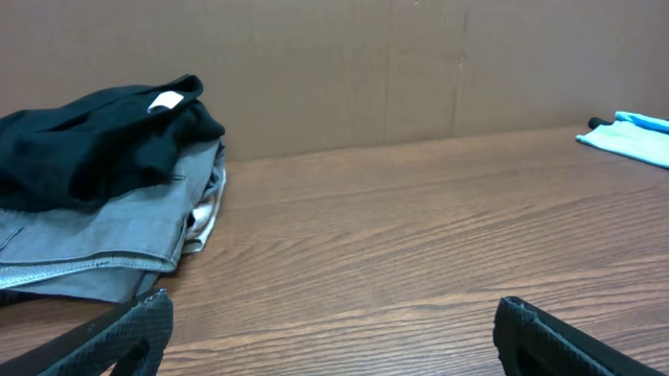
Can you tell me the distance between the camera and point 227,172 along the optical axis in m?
0.566

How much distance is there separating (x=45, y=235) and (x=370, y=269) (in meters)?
0.307

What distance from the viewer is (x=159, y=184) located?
1.161ft

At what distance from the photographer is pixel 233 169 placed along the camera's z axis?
578mm

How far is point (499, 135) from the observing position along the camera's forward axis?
0.683 metres

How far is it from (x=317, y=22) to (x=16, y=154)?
1.353 ft

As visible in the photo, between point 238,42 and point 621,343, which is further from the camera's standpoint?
point 238,42

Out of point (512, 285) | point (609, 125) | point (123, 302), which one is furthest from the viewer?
point (609, 125)

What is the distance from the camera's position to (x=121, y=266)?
0.954ft

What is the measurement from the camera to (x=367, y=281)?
1.125ft

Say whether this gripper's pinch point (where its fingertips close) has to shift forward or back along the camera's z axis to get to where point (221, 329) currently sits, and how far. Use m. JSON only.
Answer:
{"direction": "forward", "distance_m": 0.201}

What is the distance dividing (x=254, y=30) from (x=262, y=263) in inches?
14.02

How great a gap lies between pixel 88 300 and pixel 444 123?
0.619 meters

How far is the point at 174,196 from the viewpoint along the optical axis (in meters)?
0.348

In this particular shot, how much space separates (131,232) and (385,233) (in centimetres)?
26.6

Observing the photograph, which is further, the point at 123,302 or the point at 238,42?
the point at 238,42

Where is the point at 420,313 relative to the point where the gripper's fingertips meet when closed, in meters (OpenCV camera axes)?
(0.078, 0.080, 0.211)

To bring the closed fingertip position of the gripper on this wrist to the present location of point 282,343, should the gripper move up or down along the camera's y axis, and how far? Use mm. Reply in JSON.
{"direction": "down", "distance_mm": 96}

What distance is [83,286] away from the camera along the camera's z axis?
0.957 ft

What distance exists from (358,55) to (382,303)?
0.414m

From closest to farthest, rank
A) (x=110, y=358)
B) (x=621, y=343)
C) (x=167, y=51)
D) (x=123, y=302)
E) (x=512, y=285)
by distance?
(x=110, y=358), (x=621, y=343), (x=123, y=302), (x=512, y=285), (x=167, y=51)

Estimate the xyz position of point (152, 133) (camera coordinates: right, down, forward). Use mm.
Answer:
(-188, -57, 346)

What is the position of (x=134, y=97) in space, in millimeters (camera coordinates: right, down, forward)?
(-236, -106, 394)

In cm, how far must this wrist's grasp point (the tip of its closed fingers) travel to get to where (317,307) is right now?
23.4

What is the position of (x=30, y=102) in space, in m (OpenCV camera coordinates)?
(-0.450, -0.126, 0.496)

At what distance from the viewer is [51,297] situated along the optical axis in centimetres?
33.2

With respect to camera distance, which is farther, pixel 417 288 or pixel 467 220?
pixel 467 220
